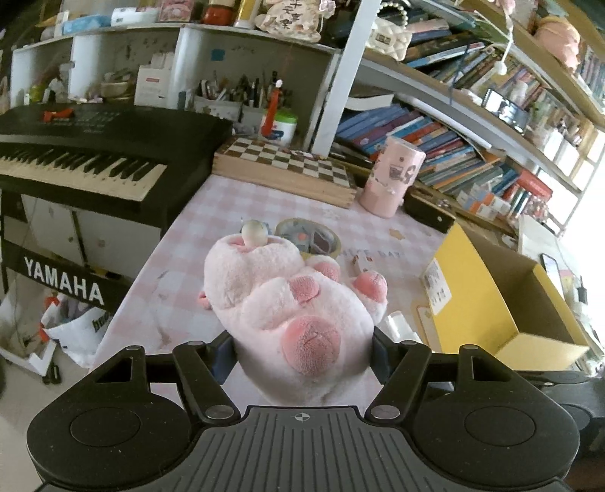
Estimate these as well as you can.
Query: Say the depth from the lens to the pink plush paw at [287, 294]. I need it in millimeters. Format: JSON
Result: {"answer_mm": 109}
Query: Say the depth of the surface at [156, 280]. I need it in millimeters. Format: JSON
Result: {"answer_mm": 292}
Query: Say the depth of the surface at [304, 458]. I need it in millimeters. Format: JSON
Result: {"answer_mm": 46}
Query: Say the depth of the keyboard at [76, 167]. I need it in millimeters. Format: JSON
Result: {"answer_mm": 386}
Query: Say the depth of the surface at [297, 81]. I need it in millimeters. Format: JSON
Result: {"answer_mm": 735}
